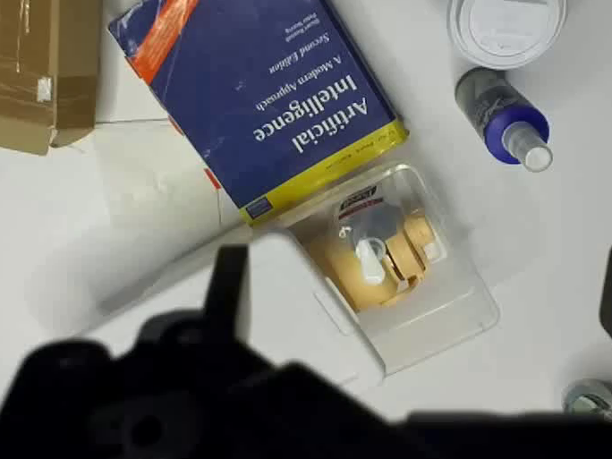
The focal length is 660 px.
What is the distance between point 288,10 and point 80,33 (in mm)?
194

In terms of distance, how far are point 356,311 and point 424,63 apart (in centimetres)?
26.2

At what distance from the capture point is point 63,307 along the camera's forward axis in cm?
78.8

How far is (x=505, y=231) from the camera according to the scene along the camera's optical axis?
2.396ft

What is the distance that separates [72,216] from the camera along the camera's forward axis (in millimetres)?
729

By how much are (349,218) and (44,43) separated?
32.1cm

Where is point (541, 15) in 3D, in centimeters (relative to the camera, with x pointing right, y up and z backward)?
(18.0, 16.4, -49.6)

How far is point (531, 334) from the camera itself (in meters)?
0.794

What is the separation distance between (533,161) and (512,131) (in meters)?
0.039

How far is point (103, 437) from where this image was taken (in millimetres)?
111

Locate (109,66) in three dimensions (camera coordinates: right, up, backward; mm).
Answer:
(-196, 163, -647)

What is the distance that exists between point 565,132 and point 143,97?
436 millimetres

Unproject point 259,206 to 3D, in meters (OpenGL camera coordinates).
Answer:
(-0.047, 0.024, -0.668)

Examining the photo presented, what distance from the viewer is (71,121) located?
62.6 centimetres

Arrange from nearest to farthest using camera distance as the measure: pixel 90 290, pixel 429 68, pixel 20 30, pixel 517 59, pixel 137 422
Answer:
pixel 137 422 → pixel 517 59 → pixel 20 30 → pixel 429 68 → pixel 90 290

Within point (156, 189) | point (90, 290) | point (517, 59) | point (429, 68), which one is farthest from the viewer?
point (90, 290)

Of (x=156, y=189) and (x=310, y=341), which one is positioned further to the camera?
(x=156, y=189)

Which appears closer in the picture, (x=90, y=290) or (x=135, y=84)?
(x=135, y=84)

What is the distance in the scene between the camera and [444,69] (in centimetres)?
64.6

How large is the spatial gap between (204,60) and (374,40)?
0.166m

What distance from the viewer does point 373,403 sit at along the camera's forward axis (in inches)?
33.53

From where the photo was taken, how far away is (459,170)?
2.283 ft

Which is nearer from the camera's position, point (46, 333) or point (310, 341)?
point (310, 341)
